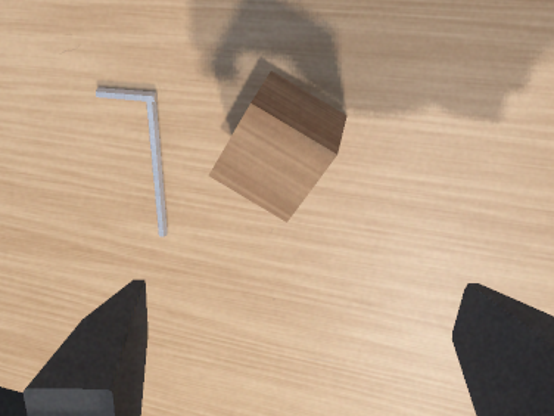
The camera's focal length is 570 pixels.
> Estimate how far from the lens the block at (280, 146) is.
Depth: 22.9 cm.
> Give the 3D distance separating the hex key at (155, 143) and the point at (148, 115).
Around 1.5 cm.
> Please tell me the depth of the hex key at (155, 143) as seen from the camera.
It's about 28.0 cm away.
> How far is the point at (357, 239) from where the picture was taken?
Roughly 29.2 cm from the viewpoint.
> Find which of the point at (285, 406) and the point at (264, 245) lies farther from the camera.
The point at (285, 406).
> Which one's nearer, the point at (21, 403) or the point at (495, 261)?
The point at (495, 261), I think.
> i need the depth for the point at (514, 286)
It's 28.9 cm away.
